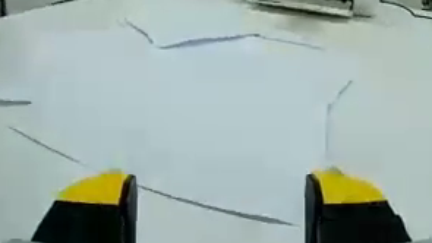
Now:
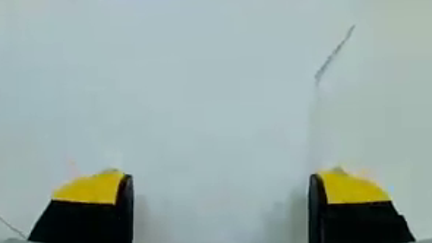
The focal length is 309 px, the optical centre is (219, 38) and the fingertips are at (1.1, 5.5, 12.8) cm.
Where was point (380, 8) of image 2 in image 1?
[373, 66]
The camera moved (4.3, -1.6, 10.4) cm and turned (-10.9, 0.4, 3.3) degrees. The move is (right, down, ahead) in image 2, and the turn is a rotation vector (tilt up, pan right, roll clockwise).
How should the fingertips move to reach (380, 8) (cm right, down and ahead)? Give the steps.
Same point in image 1: (373, 66)
Lens distortion: too large to triangulate
Estimated depth: about 29.8 cm
Right of the camera: about 17.2 cm
Down from the camera: about -3.2 cm
From the fingertips = (right, down, depth) - fingertips = (17.2, -3.2, 29.8) - (1.1, 5.5, 12.8) = (16.1, -8.7, 17.0) cm
If I closed now, would that point be between the fingertips? no
